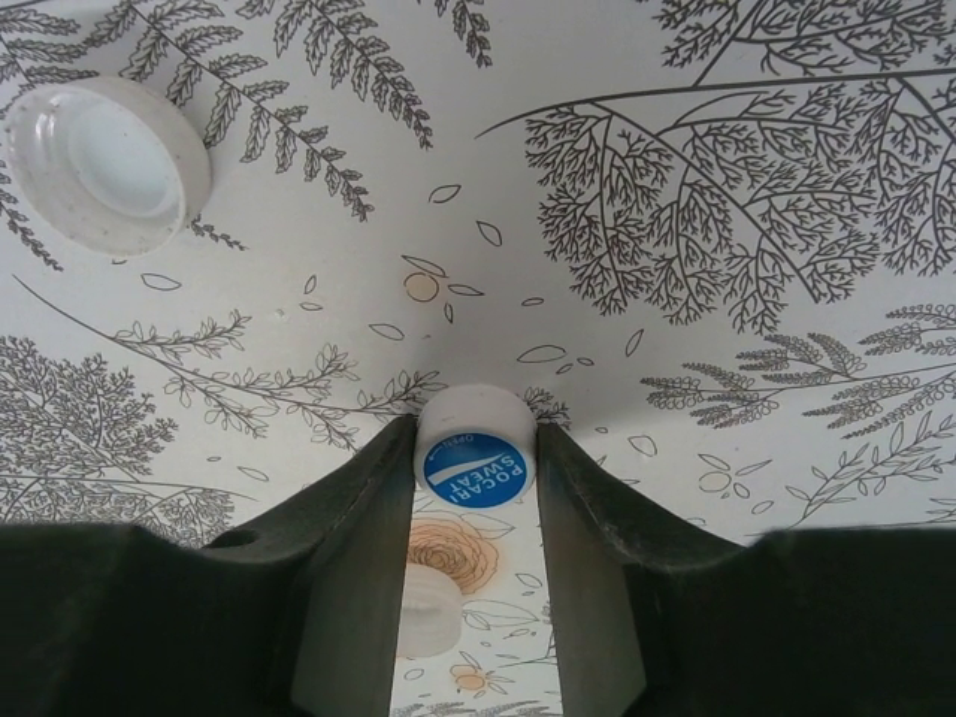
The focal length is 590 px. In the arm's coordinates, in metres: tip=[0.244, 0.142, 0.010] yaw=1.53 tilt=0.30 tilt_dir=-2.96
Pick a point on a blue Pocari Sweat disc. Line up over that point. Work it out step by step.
Blue Pocari Sweat disc: at (475, 466)
Going straight down, the gripper lands at: (474, 431)
Offset right in the image ~ 0.002 m
Offset up in the image ~ 0.001 m
Image right, in the arm's axes = (cos(yaw), sin(yaw)) = (cos(1.53), sin(1.53)) = (0.041, 0.999)
Image up, in the arm's axes = (-sin(yaw), cos(yaw)) = (-0.999, 0.041)
Move = offset right * image right + offset up * image up = 0.002 * (0.041, 0.999) + 0.001 * (-0.999, 0.041) = (-0.001, 0.002) m
Goal = tip + move = (0.244, 0.142) + (-0.001, 0.002) = (0.243, 0.144) m
Length of the move = sqrt((-0.001)**2 + 0.002**2) = 0.002 m
Lined up to begin with (within 0.02 m)? 0.002 < 0.02, so yes
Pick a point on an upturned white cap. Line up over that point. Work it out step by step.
Upturned white cap: at (108, 162)
Going straight down, the gripper lands at: (474, 431)
Offset right in the image ~ -0.070 m
Offset up in the image ~ 0.067 m
Image right, in the arm's axes = (cos(yaw), sin(yaw)) = (cos(1.53), sin(1.53)) = (0.041, 0.999)
Image up, in the arm's axes = (-sin(yaw), cos(yaw)) = (-0.999, 0.041)
Move = offset right * image right + offset up * image up = -0.070 * (0.041, 0.999) + 0.067 * (-0.999, 0.041) = (-0.070, -0.067) m
Goal = tip + move = (0.244, 0.142) + (-0.070, -0.067) = (0.174, 0.075) m
Length of the move = sqrt((-0.070)**2 + (-0.067)**2) = 0.097 m
Lined up to begin with (within 0.02 m)? 0.097 >= 0.02, so no
